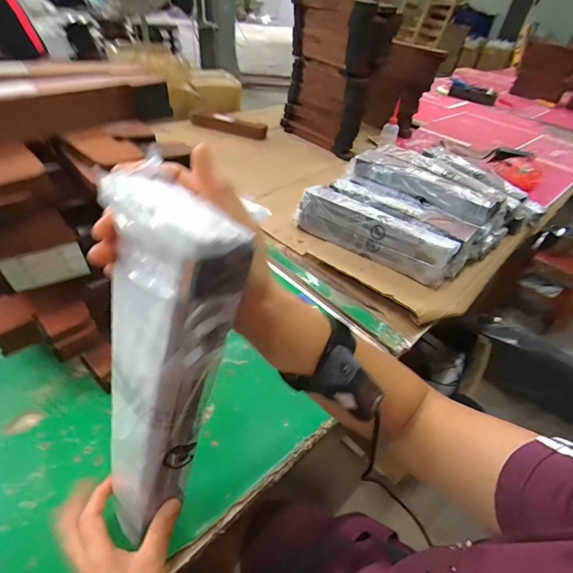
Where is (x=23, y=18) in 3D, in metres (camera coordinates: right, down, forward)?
(-0.816, -0.832, 1.055)

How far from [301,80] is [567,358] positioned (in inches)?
56.16

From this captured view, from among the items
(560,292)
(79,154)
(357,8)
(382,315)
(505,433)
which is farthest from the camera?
(560,292)

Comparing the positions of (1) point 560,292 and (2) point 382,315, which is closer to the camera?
(2) point 382,315

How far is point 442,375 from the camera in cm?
119.5

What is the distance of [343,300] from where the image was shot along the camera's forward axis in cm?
71.4

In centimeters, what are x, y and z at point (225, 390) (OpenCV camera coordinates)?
(-9.3, 15.7, 51.3)

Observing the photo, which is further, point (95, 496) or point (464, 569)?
point (95, 496)

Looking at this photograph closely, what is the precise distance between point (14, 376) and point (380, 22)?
4.414 ft

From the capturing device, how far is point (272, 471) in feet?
1.47

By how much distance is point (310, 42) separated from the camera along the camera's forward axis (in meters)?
1.09

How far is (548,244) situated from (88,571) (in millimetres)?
1628

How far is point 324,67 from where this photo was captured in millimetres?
1105

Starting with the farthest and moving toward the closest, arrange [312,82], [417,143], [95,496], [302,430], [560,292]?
[560,292] → [417,143] → [312,82] → [302,430] → [95,496]

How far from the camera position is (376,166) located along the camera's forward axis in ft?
2.90

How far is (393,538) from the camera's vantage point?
49.5cm

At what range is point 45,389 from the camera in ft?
1.64

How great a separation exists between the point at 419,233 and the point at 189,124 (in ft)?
3.24

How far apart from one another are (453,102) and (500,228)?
1574mm

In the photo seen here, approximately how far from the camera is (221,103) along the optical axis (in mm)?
1541

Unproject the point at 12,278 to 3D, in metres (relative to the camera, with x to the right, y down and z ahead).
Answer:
(-0.308, -0.009, 0.383)

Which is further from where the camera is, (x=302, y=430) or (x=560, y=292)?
(x=560, y=292)

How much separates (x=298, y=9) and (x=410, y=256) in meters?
0.93
